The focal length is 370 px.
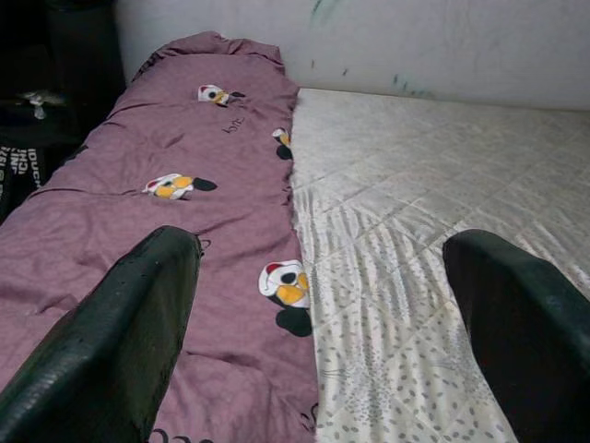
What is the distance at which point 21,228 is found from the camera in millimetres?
626

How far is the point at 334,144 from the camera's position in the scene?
1.00 meters

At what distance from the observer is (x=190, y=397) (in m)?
0.36

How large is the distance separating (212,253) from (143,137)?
0.46 m

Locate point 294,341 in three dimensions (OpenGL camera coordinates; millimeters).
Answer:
(-2, -157, -480)

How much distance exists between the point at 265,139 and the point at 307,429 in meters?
0.66

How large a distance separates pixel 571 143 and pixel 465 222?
693 millimetres

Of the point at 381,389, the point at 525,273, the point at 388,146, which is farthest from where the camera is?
the point at 388,146

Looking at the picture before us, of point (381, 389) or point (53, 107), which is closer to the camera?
point (381, 389)

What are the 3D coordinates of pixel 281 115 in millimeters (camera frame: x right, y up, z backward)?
(-41, 285, -1045)

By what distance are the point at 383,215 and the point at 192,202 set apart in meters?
0.37

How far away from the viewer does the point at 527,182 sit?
92.8 centimetres

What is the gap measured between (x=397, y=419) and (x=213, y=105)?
90.6 cm

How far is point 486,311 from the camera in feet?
0.28

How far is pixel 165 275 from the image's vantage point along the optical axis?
76 mm

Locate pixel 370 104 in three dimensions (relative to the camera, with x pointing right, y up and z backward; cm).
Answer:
(24.9, 38.3, -126.8)

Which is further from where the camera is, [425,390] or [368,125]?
[368,125]

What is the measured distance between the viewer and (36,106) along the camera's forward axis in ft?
3.54

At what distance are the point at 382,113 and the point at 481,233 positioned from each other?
3.914ft

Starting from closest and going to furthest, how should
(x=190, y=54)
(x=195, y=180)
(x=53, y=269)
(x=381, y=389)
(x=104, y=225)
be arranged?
(x=381, y=389), (x=53, y=269), (x=104, y=225), (x=195, y=180), (x=190, y=54)

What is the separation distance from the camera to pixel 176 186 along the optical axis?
29.07 inches

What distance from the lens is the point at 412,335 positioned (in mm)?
531

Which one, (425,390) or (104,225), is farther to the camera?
(104,225)
